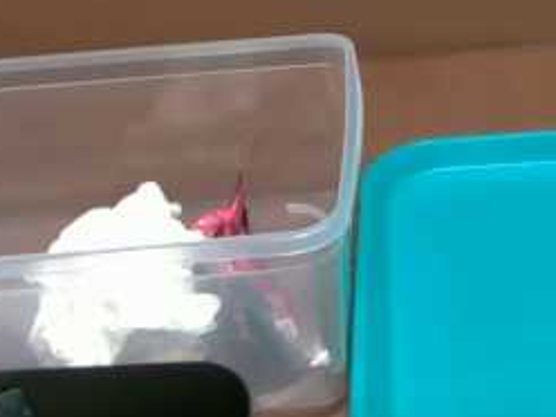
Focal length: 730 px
- If you measured from the camera, would point <81, 236> or point <202, 359> be closer? Tell me briefly.
- Going with point <202, 359>.
- How far do you reckon point <187, 153> is from point <310, 335>? Tell me briefly.
- 188 mm or so.
- Guess how far point <54, 86> is from the lens. Tell me briefly.
- 423 mm from the camera.
- Depth reading at point <344, 256>? Tell me briefly.
- 262 mm.
- i need the depth for point <310, 335>
Tell me briefly.
- 279 mm from the camera.
- What's the as-the-crow-flies distance from point <81, 236> to point <344, 256>? Tell me briefly.
- Roughly 149 mm.
- Straight-line distance, point <355, 314> to point <202, 359>? Tell me briefly.
- 77 mm
